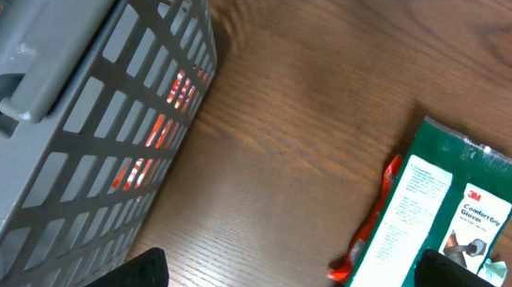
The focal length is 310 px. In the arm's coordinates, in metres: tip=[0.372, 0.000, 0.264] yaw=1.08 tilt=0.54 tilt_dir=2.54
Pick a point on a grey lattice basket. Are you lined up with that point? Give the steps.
Grey lattice basket: at (78, 165)
Where the gripper would land: (272, 204)
Gap right in the image ≈ -0.104 m
Gap up in the image ≈ 0.034 m
Image right, in the arm's axes = (cos(yaw), sin(yaw)) = (cos(1.08), sin(1.08)) = (0.471, 0.882)
Image up, in the arm's axes = (-sin(yaw), cos(yaw)) = (-0.882, 0.471)
Move = gap right × image right + gap up × image up = -0.104 × (0.471, 0.882) + 0.034 × (-0.882, 0.471) = (-0.079, -0.076) m
Target = tip + move = (0.372, 0.000) + (-0.079, -0.076) = (0.293, -0.076) m
Length of the move = √((-0.079)² + (-0.076)²) = 0.110 m
Lined up (within 0.02 m)? 0.110 ≥ 0.02, so no
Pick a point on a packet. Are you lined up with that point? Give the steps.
Packet: at (460, 184)
Where the gripper would land: (272, 204)
Gap right in the image ≈ 0.204 m
Gap up in the image ≈ 0.026 m
Image right, in the arm's axes = (cos(yaw), sin(yaw)) = (cos(1.08), sin(1.08)) = (0.471, 0.882)
Image up, in the arm's axes = (-sin(yaw), cos(yaw)) = (-0.882, 0.471)
Move = gap right × image right + gap up × image up = 0.204 × (0.471, 0.882) + 0.026 × (-0.882, 0.471) = (0.073, 0.192) m
Target = tip + move = (0.372, 0.000) + (0.073, 0.192) = (0.445, 0.192) m
Length of the move = √(0.073² + 0.192²) = 0.205 m
Lined up (within 0.02 m)? 0.205 ≥ 0.02, so no
